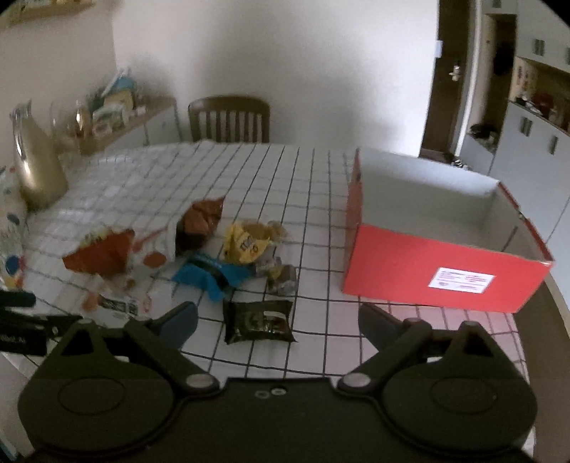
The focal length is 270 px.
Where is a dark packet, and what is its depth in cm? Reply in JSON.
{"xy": [248, 320], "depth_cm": 25.8}
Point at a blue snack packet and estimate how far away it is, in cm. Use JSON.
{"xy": [205, 272], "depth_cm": 29.6}
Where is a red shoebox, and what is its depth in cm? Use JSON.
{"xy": [480, 251], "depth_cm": 21.3}
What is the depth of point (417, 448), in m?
0.033
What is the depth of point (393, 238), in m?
0.237
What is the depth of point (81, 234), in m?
0.406
